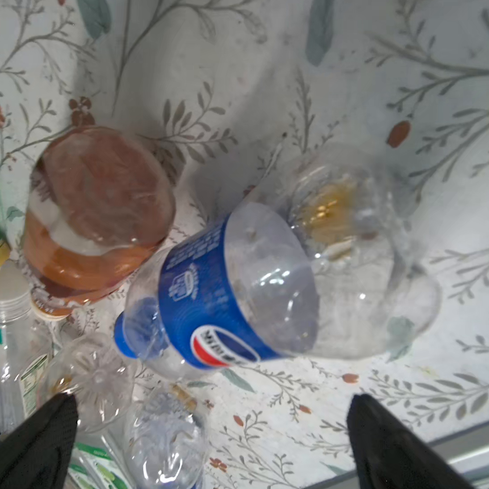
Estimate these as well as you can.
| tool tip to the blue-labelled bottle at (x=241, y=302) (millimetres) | 33 |
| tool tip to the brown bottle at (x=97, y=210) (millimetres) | 76 |
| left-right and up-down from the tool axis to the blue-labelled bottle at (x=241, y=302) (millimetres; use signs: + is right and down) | [10, -28] |
